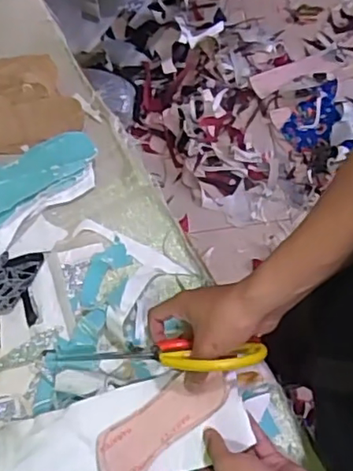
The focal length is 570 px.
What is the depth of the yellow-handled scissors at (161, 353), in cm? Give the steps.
Edge pixels: (49, 350), (261, 362)
Real span across the view ≈ 21.9 cm
Span in the image = sqrt((261 - 49)^2 + (362 - 350)^2) = 212 px
Distance = focal length * real span / span in the image = 570 * 21.9 / 212 = 58.9 cm
